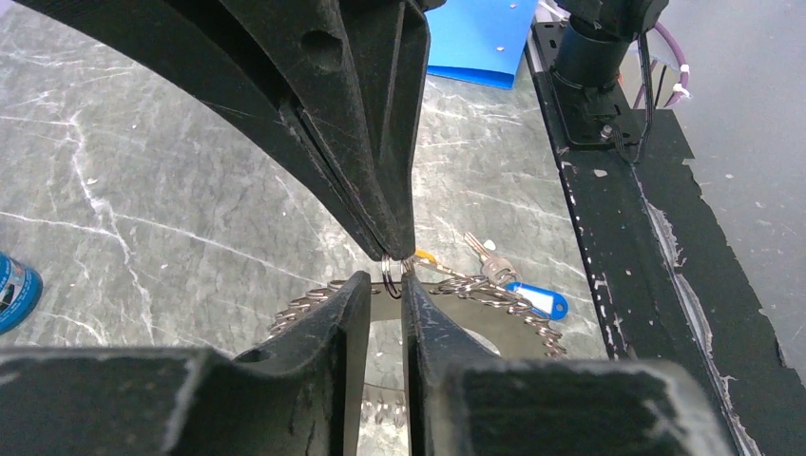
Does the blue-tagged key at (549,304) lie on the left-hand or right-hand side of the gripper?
Right, I think.
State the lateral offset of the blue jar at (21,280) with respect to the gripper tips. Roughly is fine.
Probably 29 cm to the left.
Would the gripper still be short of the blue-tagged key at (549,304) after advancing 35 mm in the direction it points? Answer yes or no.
Yes.
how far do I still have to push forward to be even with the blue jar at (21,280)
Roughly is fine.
Roughly 9 cm ahead of the tips.
